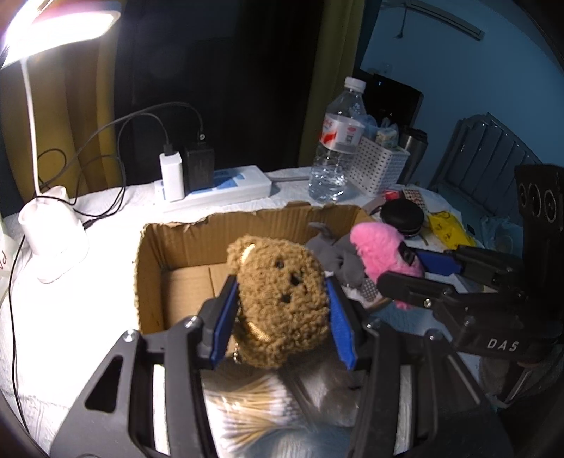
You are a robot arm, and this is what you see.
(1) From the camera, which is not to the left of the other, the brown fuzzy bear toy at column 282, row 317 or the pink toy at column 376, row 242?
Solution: the pink toy
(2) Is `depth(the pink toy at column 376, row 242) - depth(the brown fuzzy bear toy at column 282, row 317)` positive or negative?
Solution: positive
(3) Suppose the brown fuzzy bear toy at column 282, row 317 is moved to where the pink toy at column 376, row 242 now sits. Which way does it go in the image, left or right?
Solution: right
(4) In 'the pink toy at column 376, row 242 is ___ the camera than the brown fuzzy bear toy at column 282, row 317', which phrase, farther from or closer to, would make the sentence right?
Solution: farther from
